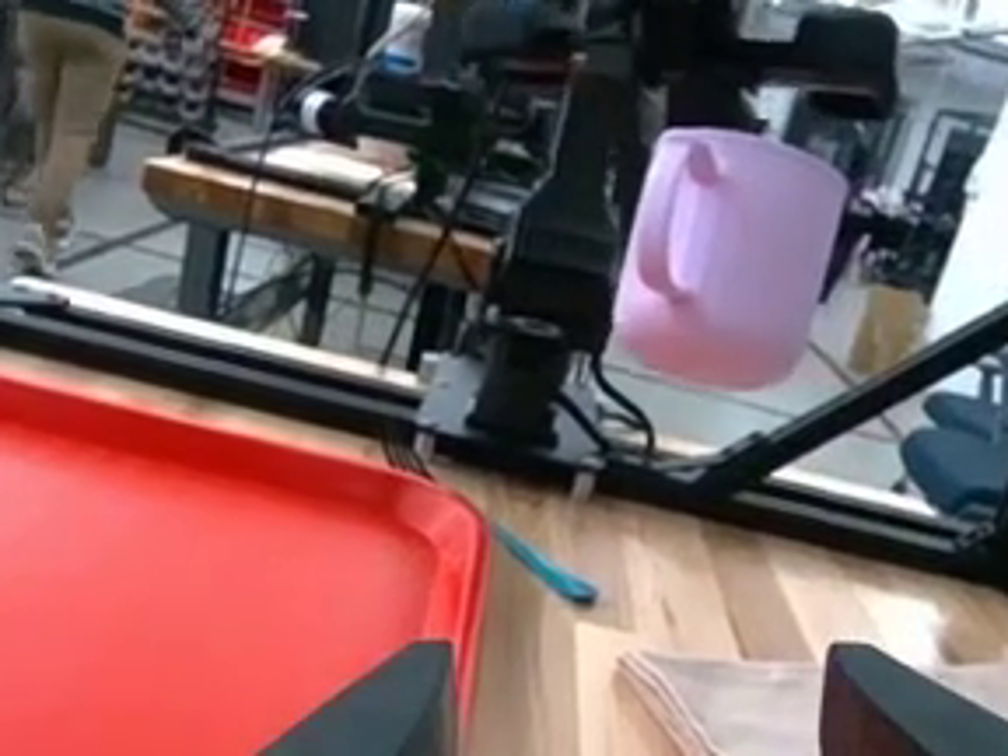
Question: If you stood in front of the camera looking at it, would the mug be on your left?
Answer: yes

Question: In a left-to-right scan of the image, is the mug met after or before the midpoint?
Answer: after

